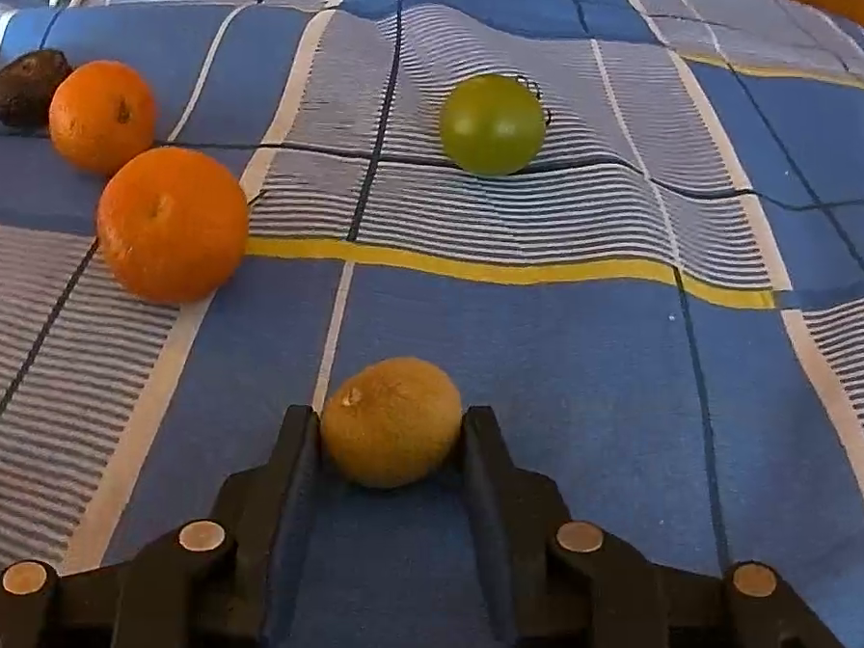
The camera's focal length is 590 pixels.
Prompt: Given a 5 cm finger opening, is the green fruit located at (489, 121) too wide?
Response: no

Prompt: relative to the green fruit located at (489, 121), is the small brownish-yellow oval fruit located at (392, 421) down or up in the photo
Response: down

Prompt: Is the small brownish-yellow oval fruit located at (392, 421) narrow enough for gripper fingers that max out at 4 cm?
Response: yes

